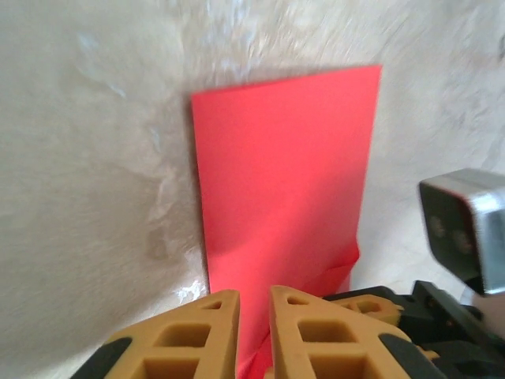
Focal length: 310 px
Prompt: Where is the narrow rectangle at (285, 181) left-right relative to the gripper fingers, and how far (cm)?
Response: From here, 1.2 centimeters to the right.

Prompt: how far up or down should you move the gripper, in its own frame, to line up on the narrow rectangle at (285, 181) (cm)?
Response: Move the gripper 2.3 centimeters up.

